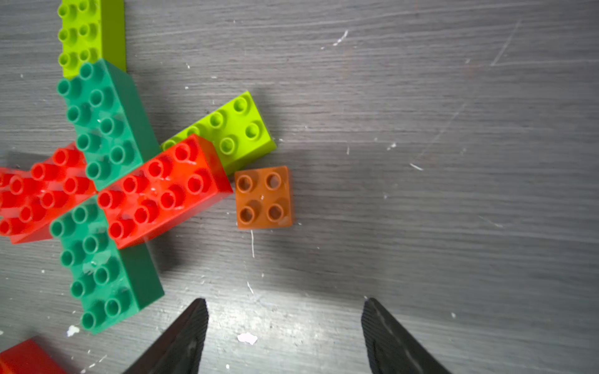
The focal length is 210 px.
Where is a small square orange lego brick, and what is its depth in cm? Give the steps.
Pixel: (263, 186)
Endpoints: (236, 199), (292, 196)
Apparent size = √((292 − 236)² + (199 − 196)²) = 56 px
Physical size ≈ 3.2 cm
Distance = focal length × physical size / apparent size = 210 × 3.2 / 56 = 12.0 cm
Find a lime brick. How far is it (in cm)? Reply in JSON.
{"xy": [92, 31], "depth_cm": 14.1}
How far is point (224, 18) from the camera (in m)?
0.149
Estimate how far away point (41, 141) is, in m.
0.172
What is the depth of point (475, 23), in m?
0.122
